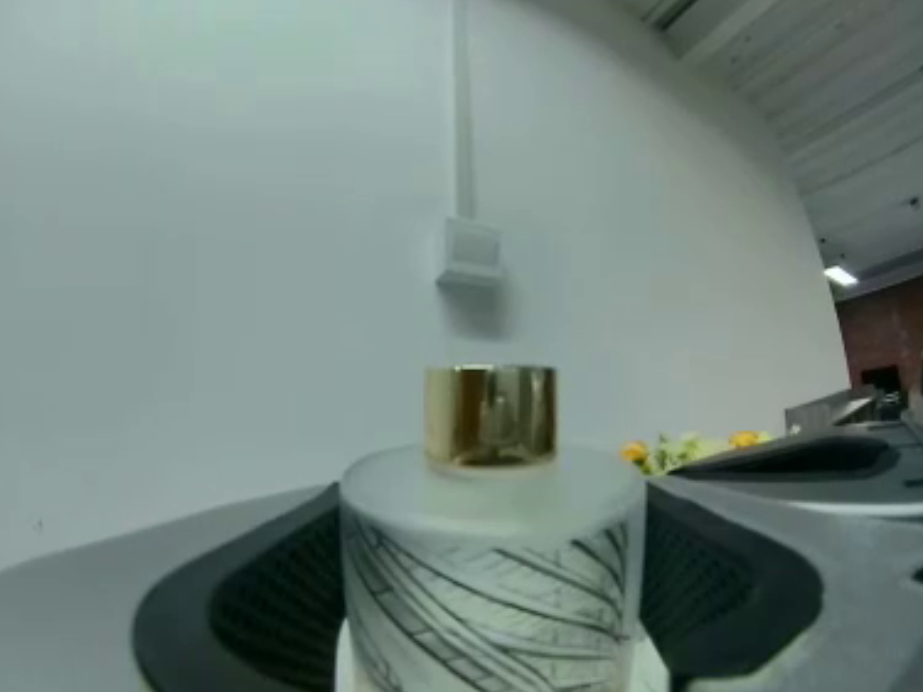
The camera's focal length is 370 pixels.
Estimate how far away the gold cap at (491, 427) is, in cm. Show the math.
Physical span ≈ 2.1 cm
Edge pixels: (491, 365), (491, 466)
Apparent span = 466 − 365 = 101 px
Depth = focal length × physical span / apparent span = 370 × 2.1 / 101 = 7.7 cm
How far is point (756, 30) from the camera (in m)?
1.173
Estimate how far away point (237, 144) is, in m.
0.405
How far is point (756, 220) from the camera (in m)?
1.118
